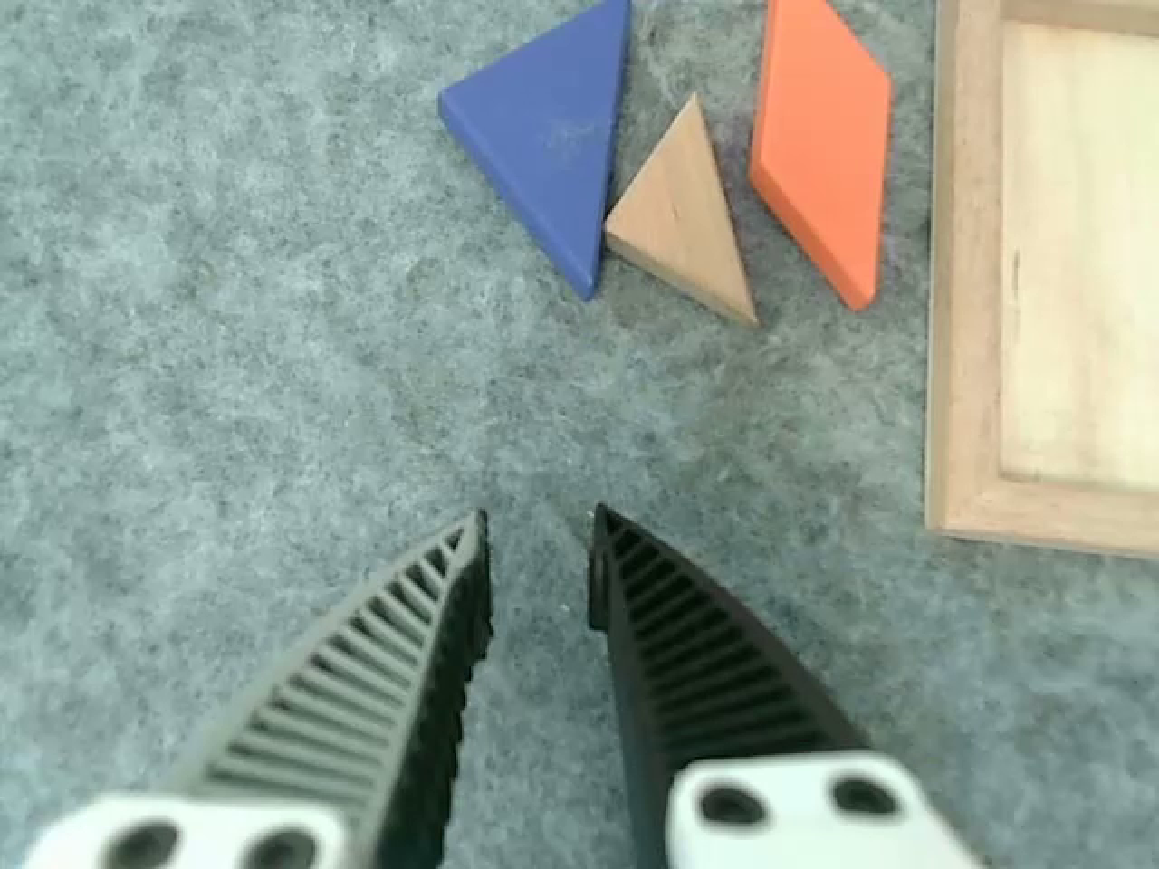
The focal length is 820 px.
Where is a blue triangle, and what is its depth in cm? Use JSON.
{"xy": [553, 118], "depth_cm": 15.8}
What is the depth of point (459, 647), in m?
0.11
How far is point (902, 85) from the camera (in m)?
0.17
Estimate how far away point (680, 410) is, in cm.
15.6
